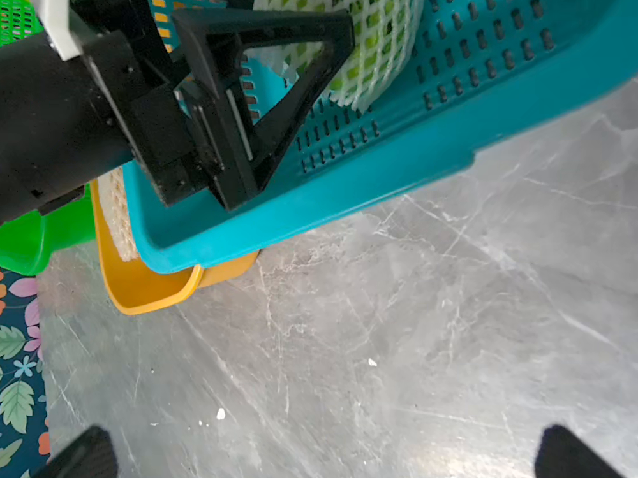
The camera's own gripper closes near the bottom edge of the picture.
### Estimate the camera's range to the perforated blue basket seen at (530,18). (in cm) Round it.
20cm.

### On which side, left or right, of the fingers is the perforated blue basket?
Right.

